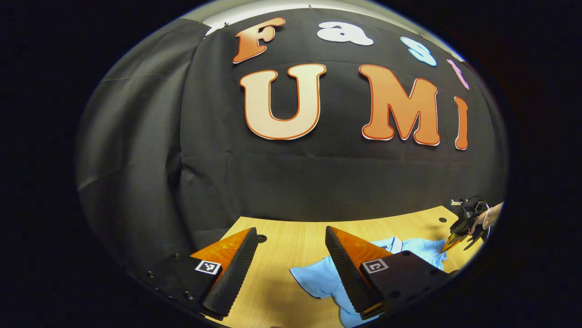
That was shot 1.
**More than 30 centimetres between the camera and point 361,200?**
yes

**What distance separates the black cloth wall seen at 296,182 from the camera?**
roughly 56.0 centimetres

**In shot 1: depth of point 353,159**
roughly 48.3 centimetres

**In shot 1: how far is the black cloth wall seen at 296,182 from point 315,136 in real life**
roughly 20.9 centimetres

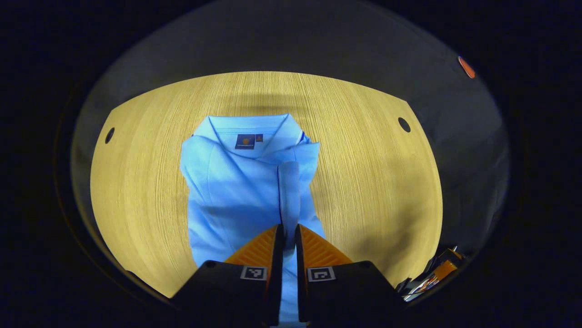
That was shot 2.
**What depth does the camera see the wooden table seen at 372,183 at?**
roughly 22.6 centimetres

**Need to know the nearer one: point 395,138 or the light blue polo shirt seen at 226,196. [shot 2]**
the light blue polo shirt seen at 226,196

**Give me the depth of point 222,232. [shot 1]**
roughly 57.8 centimetres

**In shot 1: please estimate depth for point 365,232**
roughly 46.9 centimetres

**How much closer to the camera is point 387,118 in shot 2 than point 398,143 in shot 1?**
11.2 centimetres

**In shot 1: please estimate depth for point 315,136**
roughly 49.8 centimetres

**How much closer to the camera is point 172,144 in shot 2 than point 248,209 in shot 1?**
42.5 centimetres

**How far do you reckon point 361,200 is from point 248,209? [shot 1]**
roughly 49.5 centimetres

